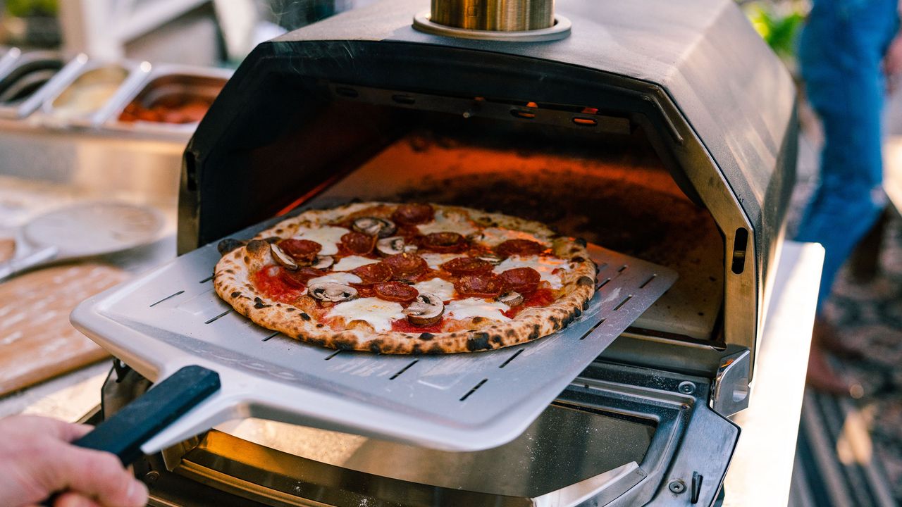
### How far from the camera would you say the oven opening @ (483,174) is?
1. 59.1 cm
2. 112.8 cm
2

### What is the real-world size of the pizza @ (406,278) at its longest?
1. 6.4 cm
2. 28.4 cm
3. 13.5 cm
2

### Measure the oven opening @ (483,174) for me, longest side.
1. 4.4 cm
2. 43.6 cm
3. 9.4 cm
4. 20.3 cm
2

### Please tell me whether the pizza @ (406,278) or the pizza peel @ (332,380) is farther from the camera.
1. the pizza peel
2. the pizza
2

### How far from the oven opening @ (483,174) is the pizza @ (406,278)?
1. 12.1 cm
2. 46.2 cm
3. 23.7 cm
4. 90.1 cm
3

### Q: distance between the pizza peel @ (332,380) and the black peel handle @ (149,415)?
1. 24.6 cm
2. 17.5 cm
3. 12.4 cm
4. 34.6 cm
3

